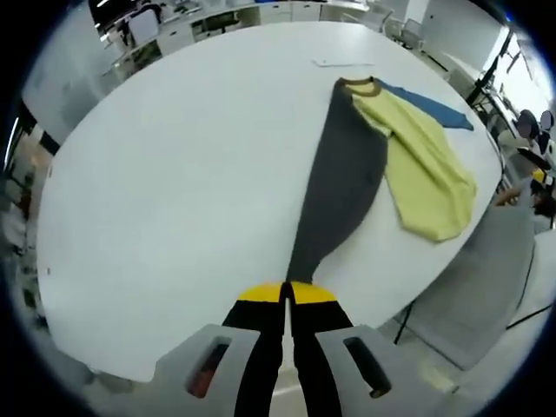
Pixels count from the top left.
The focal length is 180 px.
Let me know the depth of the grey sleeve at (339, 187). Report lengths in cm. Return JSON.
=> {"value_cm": 25.6}
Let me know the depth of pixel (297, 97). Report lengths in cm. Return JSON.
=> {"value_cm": 35.4}
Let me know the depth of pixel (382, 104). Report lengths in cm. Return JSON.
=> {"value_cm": 35.1}
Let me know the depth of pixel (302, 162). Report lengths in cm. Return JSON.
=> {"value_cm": 29.4}
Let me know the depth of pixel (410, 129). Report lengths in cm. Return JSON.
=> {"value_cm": 32.2}
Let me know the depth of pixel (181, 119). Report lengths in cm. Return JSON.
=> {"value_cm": 34.3}
